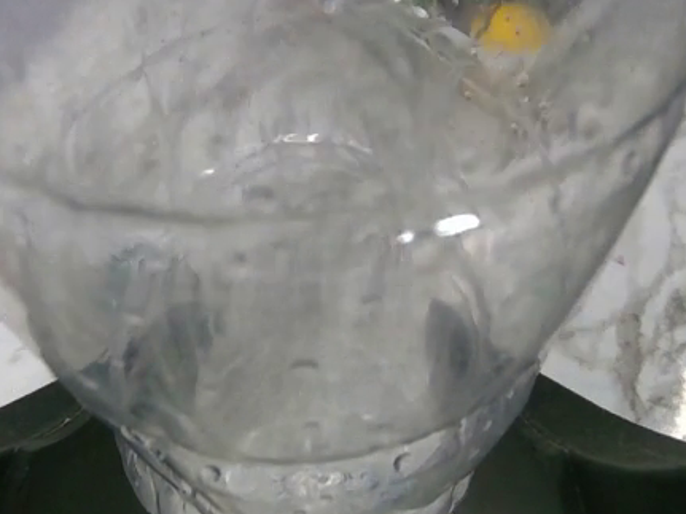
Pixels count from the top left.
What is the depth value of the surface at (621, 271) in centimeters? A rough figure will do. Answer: 45
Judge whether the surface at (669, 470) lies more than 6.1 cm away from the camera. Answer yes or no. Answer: no
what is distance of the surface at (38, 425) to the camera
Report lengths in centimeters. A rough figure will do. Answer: 8
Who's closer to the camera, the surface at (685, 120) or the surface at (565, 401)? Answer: surface at (565, 401)
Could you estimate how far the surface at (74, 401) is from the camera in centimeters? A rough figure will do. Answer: 10
